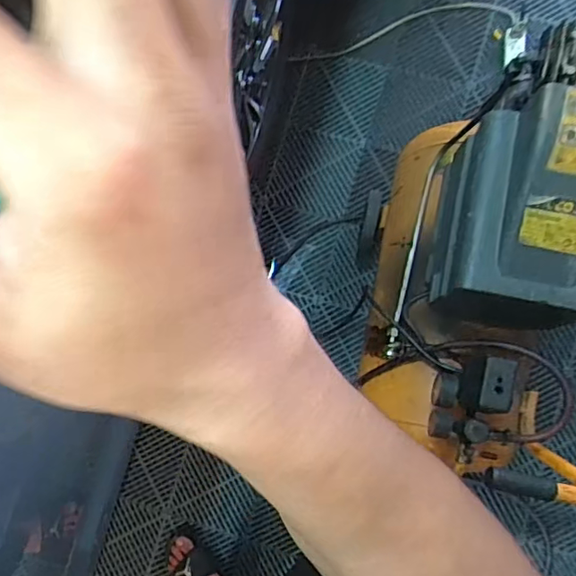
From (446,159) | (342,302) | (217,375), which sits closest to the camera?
(217,375)

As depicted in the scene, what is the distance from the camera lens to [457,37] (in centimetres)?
141.5

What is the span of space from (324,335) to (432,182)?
44.0 cm

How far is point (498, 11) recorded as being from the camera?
4.697 feet

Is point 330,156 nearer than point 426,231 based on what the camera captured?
No

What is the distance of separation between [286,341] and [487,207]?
660 mm

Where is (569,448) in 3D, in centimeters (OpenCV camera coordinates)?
(62.4, 36.6, 126.6)

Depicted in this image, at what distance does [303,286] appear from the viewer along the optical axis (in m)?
1.324

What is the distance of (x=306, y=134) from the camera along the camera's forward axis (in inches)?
54.50

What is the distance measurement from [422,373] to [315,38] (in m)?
0.868

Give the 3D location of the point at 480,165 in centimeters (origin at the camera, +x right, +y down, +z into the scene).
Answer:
(25.5, -15.9, 81.2)

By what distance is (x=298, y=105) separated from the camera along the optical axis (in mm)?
1392

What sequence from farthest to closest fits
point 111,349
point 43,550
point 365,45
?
point 365,45
point 43,550
point 111,349

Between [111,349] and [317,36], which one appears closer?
[111,349]

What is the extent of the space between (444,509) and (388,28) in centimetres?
137.8

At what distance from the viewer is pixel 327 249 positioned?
132.4 cm

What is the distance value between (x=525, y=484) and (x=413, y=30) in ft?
3.579

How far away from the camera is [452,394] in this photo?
2.784ft

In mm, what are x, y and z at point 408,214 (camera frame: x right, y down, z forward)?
(209, -123, 1043)

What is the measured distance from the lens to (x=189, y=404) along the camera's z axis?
0.511 ft

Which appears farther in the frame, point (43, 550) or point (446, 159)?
point (446, 159)

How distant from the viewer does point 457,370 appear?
862mm

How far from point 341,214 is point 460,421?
64.9cm
